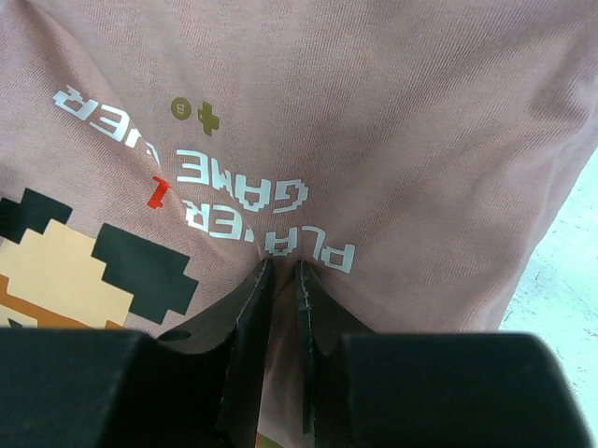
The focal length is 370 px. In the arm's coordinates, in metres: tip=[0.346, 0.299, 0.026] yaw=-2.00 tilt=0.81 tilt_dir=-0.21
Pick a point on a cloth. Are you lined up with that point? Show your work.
Cloth: at (399, 145)
Going straight down, the gripper lands at: (283, 270)
Offset right in the image: about 0.043 m
Offset up in the image: about 0.048 m
Image right, in the arm's axes = (cos(yaw), sin(yaw)) = (cos(-2.00), sin(-2.00)) = (-0.416, -0.909)
Image up, in the arm's axes = (-sin(yaw), cos(yaw)) = (0.909, -0.416)
Move = offset right * image right + offset up * image up = 0.043 * (-0.416, -0.909) + 0.048 * (0.909, -0.416) = (0.026, -0.059) m
Target = tip + move = (0.346, 0.299) + (0.026, -0.059) = (0.372, 0.240) m
Distance to move = sqrt(0.026^2 + (-0.059)^2) = 0.064 m
Lined up (within 0.02 m)? 0.064 >= 0.02, so no
